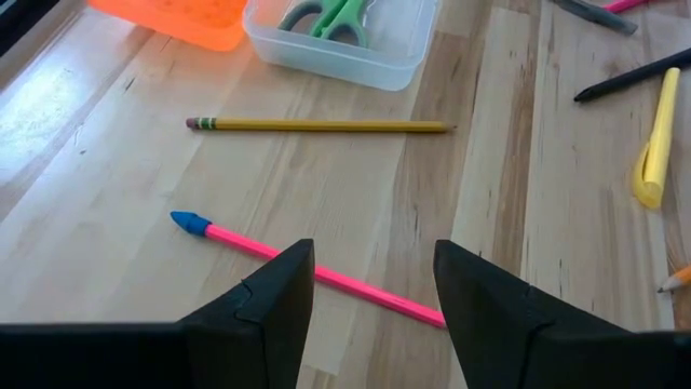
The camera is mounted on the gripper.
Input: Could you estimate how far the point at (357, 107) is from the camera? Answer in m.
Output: 0.259m
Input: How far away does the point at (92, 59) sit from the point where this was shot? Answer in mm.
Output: 272mm
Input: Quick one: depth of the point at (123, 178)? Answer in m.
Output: 0.227m
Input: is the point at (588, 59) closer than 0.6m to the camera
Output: yes
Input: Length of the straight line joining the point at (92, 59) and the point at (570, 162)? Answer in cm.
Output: 36.8cm
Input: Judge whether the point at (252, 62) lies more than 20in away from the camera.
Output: no
